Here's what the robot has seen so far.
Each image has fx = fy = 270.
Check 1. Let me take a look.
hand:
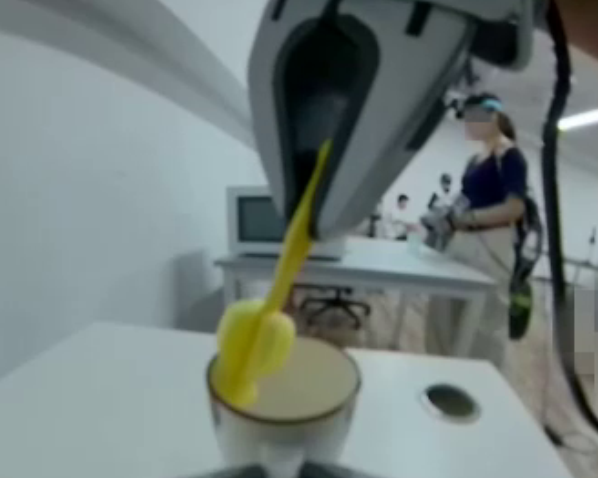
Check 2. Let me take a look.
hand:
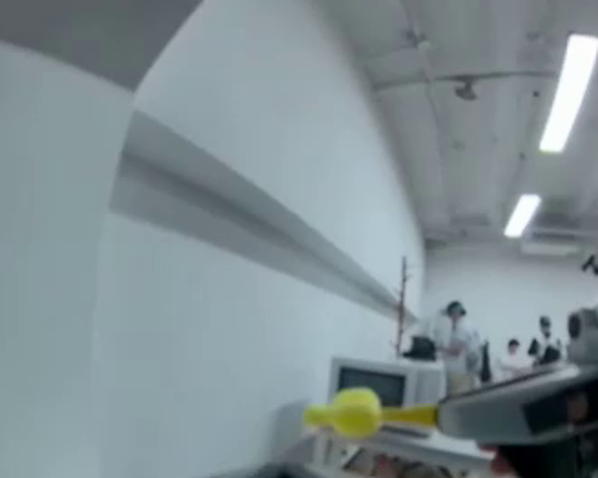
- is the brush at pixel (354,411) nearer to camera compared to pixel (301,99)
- yes
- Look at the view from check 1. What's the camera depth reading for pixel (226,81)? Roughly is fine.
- Depth: 1188 mm.
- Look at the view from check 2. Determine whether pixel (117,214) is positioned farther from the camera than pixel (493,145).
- no
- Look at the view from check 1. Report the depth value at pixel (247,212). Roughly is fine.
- 1016 mm or so.
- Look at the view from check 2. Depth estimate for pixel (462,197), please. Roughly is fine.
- Maybe 4219 mm.
